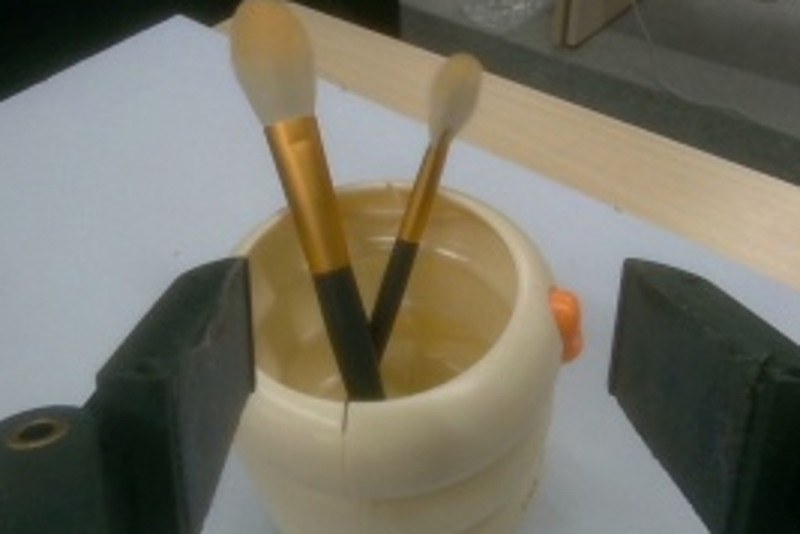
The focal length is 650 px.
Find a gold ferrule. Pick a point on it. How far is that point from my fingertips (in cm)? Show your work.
Where the fingertips would meet: pixel (424, 296), depth ≈ 11.2 cm
Gold ferrule: pixel (292, 133), depth ≈ 18.8 cm
Ahead = object depth − fingertip depth = 18.8 − 11.2 = 7.6 cm
Right of the fingertips ≈ -3.2 cm
Down from the fingertips ≈ -4.2 cm
Total distance = √(ahead² + right² + down²) = √(7.6² + (-3.2)² + (-4.2)²) = 9.3 cm
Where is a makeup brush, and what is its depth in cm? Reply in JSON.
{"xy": [271, 40], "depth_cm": 18.2}
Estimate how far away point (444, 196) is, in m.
0.202
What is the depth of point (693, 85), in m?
1.558
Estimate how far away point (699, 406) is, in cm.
7.9
